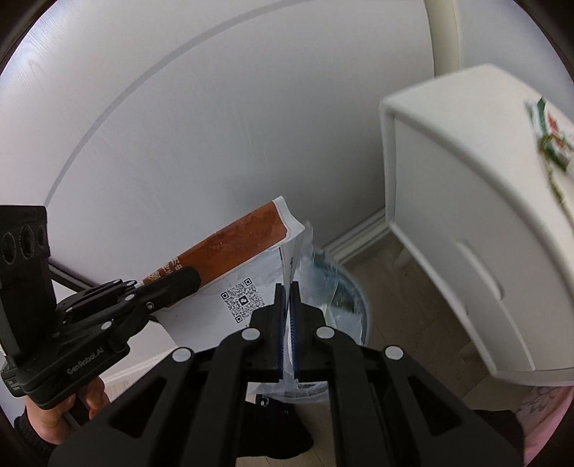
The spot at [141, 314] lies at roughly 11 cm from the camera.
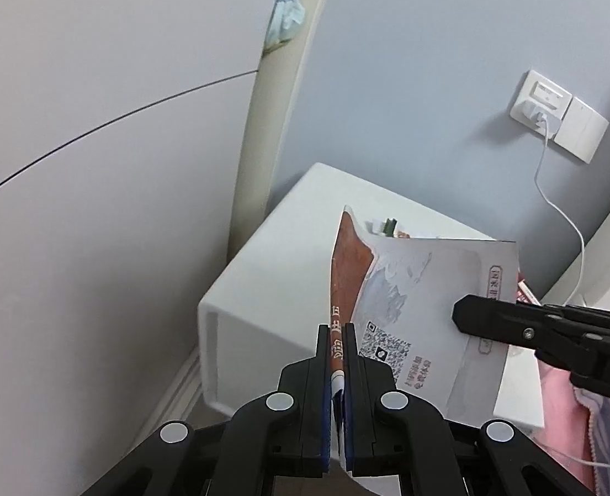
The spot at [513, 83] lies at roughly 41 cm from the camera.
